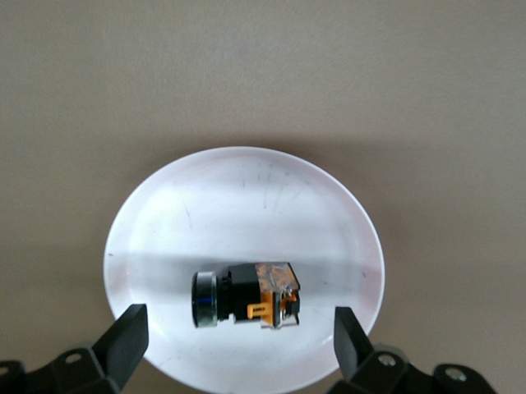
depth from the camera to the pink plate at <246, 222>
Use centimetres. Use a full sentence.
In this image, the depth of the pink plate at <246, 222> is roughly 21.5 cm.
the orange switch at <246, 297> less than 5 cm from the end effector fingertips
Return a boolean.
True
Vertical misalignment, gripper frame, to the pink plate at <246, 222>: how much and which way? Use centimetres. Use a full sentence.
In the wrist view, the vertical jog that puts the tool tip in line with the pink plate at <246, 222> is 3.8 cm up.
